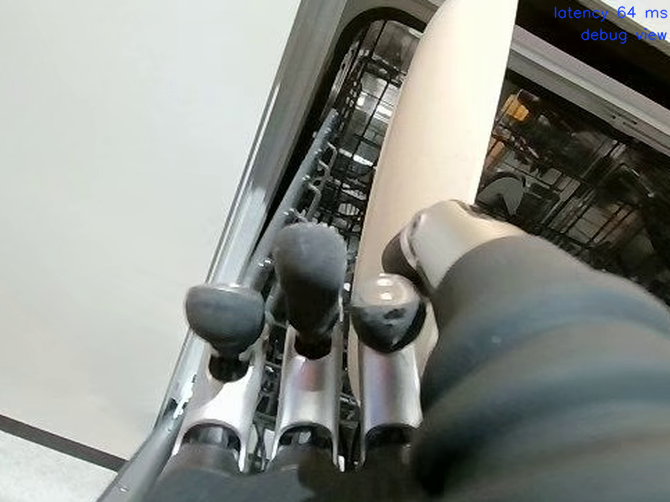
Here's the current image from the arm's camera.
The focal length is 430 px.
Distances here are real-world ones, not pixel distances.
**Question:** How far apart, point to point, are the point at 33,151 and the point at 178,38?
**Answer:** 6.1 inches

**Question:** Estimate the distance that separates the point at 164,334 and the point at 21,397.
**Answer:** 9.7 inches

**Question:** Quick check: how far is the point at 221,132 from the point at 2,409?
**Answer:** 20.0 inches

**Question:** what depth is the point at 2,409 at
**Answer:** 22.1 inches

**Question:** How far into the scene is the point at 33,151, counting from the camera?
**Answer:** 13.3 inches

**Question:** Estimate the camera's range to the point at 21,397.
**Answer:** 21.3 inches

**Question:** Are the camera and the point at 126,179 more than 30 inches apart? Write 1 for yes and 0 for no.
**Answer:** 0

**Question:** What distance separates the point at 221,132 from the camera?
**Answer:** 12.5 inches

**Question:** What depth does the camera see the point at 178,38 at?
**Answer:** 11.0 inches

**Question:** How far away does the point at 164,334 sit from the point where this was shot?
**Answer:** 17.6 inches

